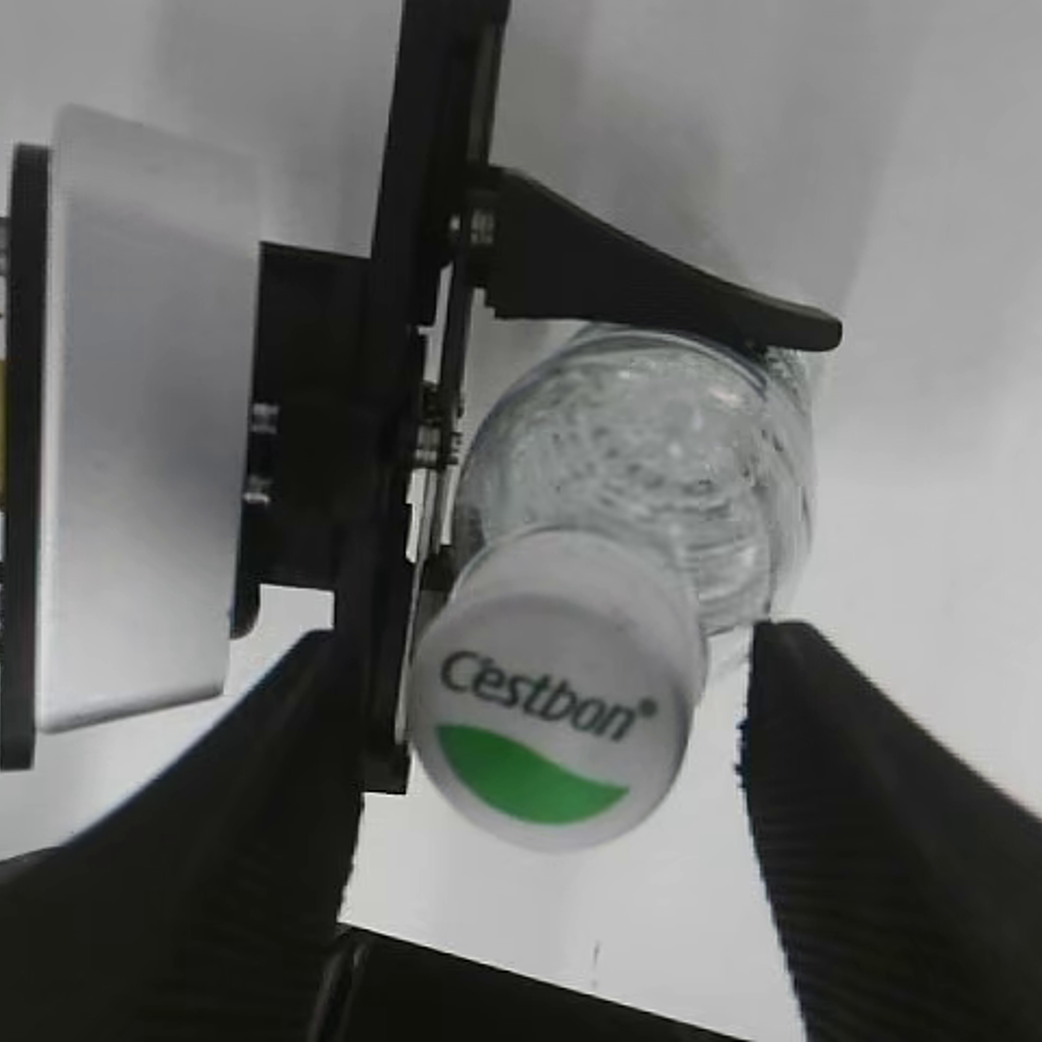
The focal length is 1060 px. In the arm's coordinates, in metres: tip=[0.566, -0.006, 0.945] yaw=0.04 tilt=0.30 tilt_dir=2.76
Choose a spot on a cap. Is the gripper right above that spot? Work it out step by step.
Cap: pixel (554, 710)
Where the gripper would land: (555, 705)
Gap right in the picture: about 0.002 m
Gap up in the picture: about 0.004 m
Picture right, in the arm's axes = (cos(yaw), sin(yaw)) = (cos(0.04), sin(0.04)) = (0.999, 0.040)
Picture up, in the arm's axes = (-sin(yaw), cos(yaw)) = (-0.040, 0.999)
Move = gap right * picture right + gap up * picture up = 0.002 * (0.999, 0.040) + 0.004 * (-0.040, 0.999) = (0.002, 0.004) m
Goal = tip + move = (0.566, -0.006) + (0.002, 0.004) = (0.568, -0.002) m
Distance to move = sqrt(0.002^2 + 0.004^2) = 0.004 m
Lined up (within 0.02 m)? 0.004 < 0.02, so yes
